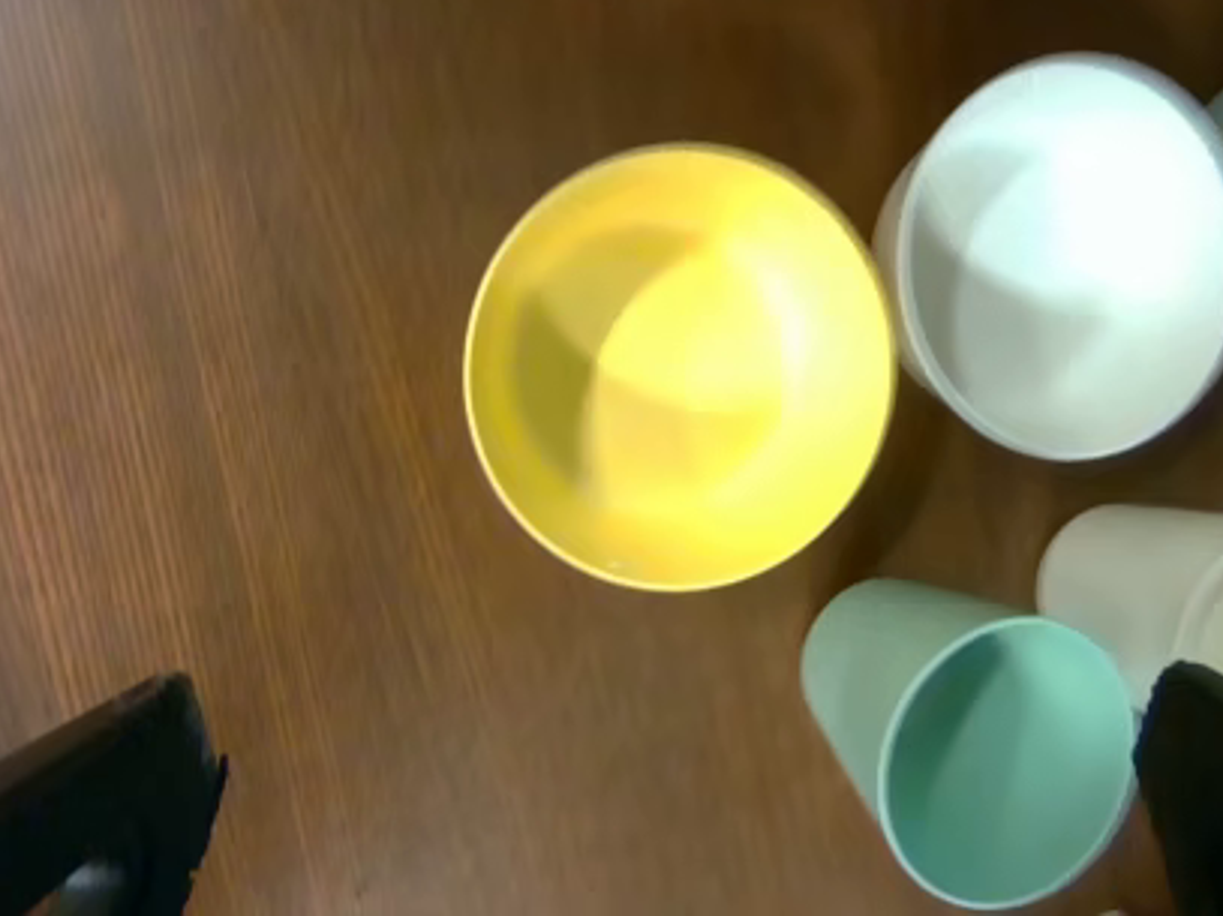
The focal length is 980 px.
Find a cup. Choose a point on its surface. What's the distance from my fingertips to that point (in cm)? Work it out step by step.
Where the fingertips would meet: pixel (679, 722), depth ≈ 9.5 cm
Cup: pixel (963, 692), depth ≈ 31.5 cm
Forward = object depth − fingertip depth = 31.5 − 9.5 = 22.0 cm
Right of the fingertips ≈ 8.9 cm
Down from the fingertips ≈ 6.8 cm
Distance = √(forward² + right² + down²) = √(22.0² + 8.9² + 6.8²) = 24.7 cm
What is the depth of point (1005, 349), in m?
0.340
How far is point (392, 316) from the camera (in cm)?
29.1
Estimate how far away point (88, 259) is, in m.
0.271
